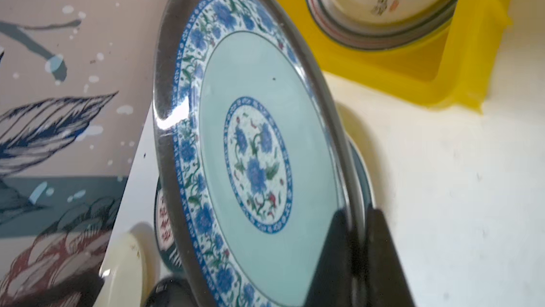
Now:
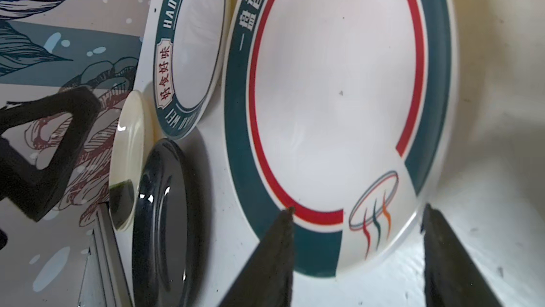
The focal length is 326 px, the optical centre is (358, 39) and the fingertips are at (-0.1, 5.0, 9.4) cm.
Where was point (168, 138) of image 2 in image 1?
[175, 275]
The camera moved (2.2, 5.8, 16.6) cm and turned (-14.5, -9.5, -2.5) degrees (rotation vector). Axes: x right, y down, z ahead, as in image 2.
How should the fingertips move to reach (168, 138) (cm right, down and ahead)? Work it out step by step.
Match in image 1: (175, 275)
Lens distortion: small
Without the rotation = (175, 275) rotated by (14.5, 9.5, 2.5) degrees = (252, 150)
Parallax in x = 252 - 168 = 84 px
Pixels from centre = 252 - 358 = -106 px
Depth = (focal length · move right - pixels from centre · move ahead) / parallax = (326 · 2.2 - (-106) · 16.6) / 84 = (717.2 - (-1759.6)) / 84 = 2476.8 / 84 = 29.5 cm
Right of the camera ≈ -17.3 cm
Down from the camera ≈ 8.4 cm
Offset = (right, down, depth) - fingertips = (-17.3, 8.4, 29.5) - (-0.1, 5.0, 9.4) = (-17.2, 3.4, 20.1) cm
Between the fingers? no
